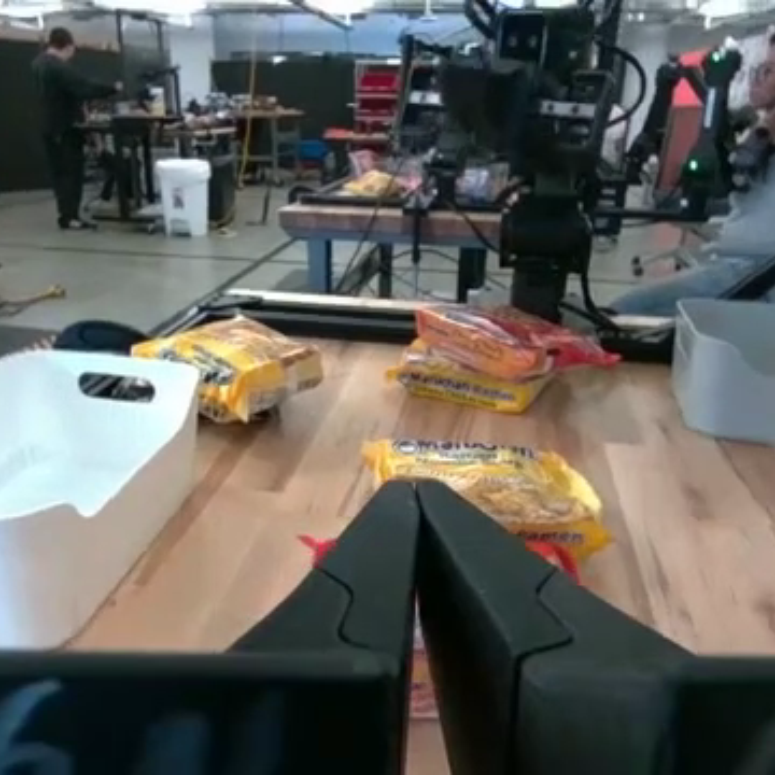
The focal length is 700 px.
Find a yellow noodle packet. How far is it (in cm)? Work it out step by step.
Pixel: (431, 377)
Endpoints: (401, 363), (534, 399)
Apparent size = √((534 − 401)² + (399 − 363)²) = 138 px
Actual size ≈ 12.1 cm
Distance = focal length × actual size ÷ apparent size = 700 × 12.1 ÷ 138 = 61.4 cm
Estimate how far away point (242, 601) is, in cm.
36.5
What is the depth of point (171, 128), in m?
5.516
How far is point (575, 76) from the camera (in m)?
0.517
